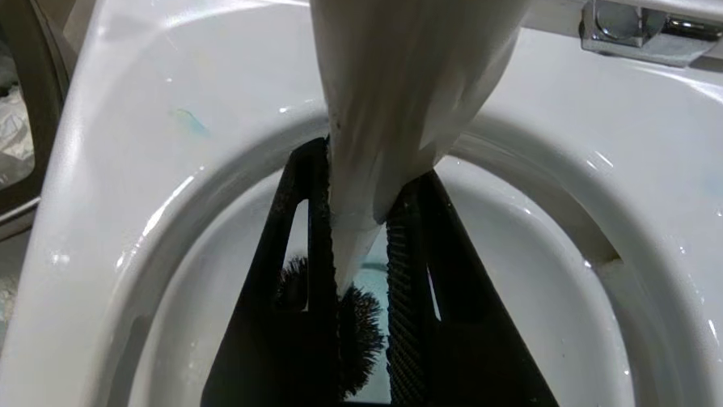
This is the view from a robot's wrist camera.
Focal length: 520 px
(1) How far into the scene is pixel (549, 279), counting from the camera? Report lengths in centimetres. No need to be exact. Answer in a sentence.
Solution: Pixel (549, 279) appears at a camera distance of 35 centimetres.
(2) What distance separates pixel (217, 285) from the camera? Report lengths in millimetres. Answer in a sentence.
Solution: The camera sees pixel (217, 285) at a depth of 330 millimetres.
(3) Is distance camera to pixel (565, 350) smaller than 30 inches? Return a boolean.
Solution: true
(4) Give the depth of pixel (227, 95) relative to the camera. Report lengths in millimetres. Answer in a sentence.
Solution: From the lens, pixel (227, 95) is about 256 millimetres away.
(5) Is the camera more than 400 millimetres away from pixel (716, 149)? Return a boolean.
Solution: false
